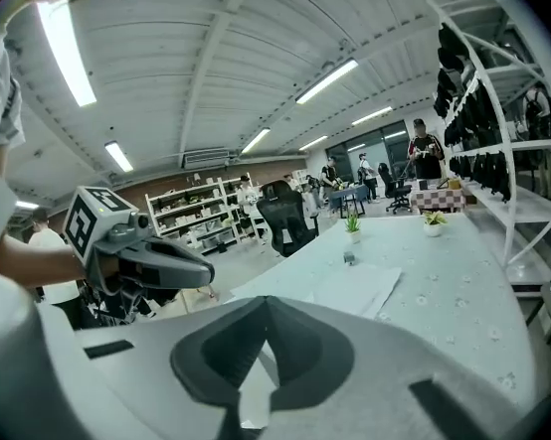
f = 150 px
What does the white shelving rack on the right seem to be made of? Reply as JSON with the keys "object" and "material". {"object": "white shelving rack", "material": "metal"}
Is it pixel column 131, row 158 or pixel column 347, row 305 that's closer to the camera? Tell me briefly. I'd say pixel column 347, row 305.
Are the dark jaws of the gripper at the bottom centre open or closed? Closed, tips together
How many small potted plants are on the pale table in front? Two
